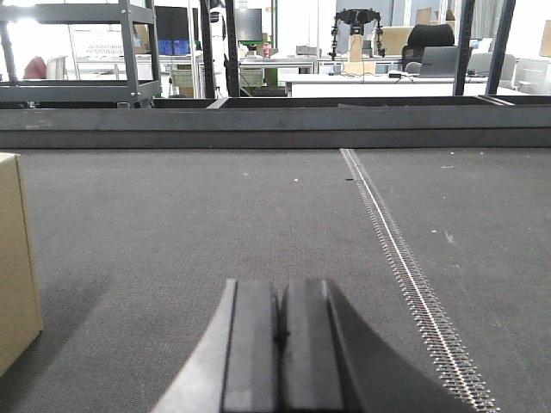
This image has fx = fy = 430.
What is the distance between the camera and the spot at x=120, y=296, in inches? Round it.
16 inches.
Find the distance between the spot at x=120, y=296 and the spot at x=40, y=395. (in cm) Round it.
12 centimetres.
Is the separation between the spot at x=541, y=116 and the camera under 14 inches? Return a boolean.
False
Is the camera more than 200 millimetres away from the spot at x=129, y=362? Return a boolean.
True
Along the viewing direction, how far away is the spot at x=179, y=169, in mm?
815 millimetres.
